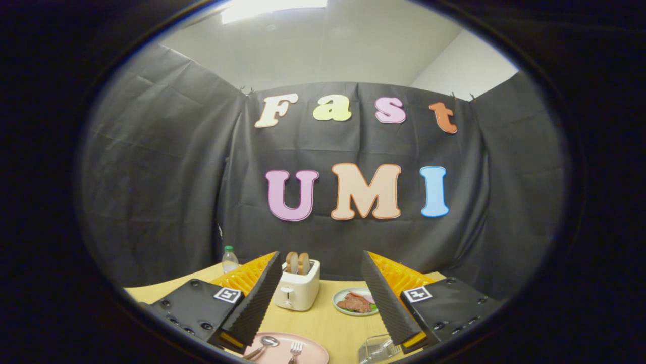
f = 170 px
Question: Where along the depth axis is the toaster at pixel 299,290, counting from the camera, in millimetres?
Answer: Roughly 385 millimetres from the viewpoint.

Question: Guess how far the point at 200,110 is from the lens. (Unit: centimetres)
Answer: The depth is 69.0 centimetres.

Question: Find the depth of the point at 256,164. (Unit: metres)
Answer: Estimated at 0.883 metres.

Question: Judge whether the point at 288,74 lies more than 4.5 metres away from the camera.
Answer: Nope

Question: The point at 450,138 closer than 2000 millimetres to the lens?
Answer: Yep

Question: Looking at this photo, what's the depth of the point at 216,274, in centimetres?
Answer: Roughly 52.5 centimetres.

